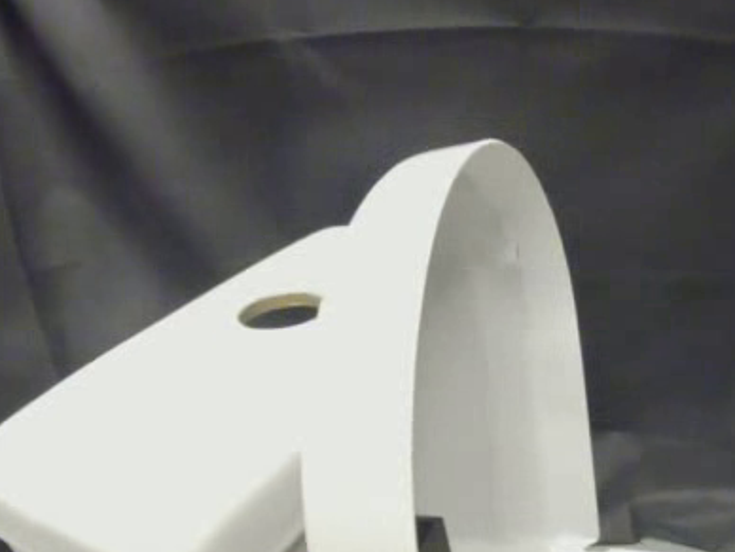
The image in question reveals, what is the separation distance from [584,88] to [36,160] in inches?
36.68

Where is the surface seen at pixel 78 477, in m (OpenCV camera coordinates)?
(-0.096, 0.070, 0.171)

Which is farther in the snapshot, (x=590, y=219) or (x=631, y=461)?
(x=631, y=461)

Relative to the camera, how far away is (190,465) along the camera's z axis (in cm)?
18.0

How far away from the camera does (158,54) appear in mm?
935

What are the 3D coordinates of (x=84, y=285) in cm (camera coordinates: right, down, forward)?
(-52.8, 0.4, 105.0)

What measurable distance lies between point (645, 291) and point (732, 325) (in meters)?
0.166

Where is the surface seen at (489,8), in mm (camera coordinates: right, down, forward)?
(154, -435, 766)

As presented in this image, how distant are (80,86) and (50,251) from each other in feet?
1.134

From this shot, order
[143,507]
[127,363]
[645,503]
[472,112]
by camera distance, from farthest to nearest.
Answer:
[645,503], [472,112], [127,363], [143,507]

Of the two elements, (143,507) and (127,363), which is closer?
(143,507)

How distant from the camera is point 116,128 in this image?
976 mm

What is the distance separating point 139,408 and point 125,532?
74mm

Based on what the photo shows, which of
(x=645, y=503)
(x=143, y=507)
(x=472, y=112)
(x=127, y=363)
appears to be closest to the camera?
(x=143, y=507)

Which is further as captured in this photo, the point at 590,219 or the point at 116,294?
the point at 116,294

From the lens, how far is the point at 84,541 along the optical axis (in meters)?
0.146

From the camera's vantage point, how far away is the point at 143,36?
3.041ft

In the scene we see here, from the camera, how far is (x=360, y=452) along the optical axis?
0.135 metres

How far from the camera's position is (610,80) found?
75.7cm

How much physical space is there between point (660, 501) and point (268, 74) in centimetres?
111.7

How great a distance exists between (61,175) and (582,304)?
94.9cm

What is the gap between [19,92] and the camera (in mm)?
945

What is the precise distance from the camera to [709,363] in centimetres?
88.3
